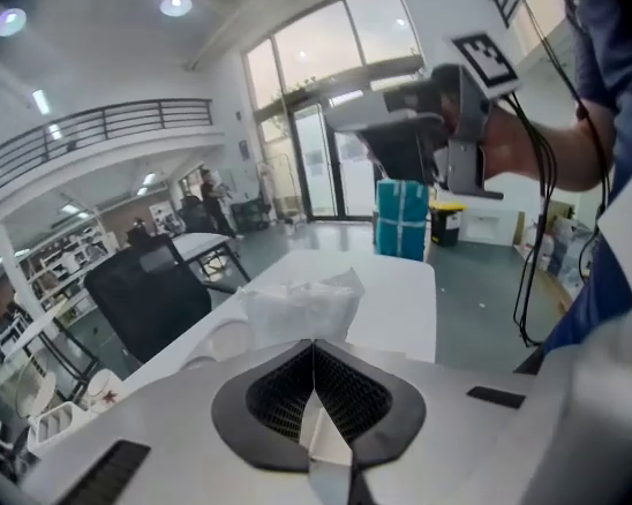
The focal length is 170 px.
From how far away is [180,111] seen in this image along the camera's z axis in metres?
2.625

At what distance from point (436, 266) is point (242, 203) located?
4.122 m

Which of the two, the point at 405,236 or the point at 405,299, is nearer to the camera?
the point at 405,299

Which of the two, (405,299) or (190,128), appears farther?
(190,128)

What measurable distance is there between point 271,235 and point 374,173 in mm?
2280

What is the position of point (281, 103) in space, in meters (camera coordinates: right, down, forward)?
(-0.638, -2.877, 2.693)

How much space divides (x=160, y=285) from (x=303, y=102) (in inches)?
137.21

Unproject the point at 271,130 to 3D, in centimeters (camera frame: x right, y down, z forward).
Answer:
(-90.9, -253.1, 310.8)

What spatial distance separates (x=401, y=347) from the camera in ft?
0.969

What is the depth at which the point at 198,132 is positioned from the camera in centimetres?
295.3

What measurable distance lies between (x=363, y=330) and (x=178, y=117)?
5055mm

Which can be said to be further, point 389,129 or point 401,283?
point 401,283

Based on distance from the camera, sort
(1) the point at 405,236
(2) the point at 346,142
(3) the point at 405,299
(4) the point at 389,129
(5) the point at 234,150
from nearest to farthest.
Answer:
(4) the point at 389,129
(3) the point at 405,299
(1) the point at 405,236
(2) the point at 346,142
(5) the point at 234,150

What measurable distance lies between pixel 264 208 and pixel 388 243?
114.24 inches

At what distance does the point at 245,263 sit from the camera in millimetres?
2521

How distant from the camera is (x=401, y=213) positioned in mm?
1662

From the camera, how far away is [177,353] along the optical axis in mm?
361

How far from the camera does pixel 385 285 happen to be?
18.74 inches

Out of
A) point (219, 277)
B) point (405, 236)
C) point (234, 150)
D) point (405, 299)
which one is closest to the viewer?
point (405, 299)

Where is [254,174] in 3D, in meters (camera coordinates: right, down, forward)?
(-1.364, -1.734, 3.540)

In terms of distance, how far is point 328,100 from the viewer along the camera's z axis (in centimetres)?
240.7

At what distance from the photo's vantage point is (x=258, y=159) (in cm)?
340.0

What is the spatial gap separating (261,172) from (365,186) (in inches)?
84.74
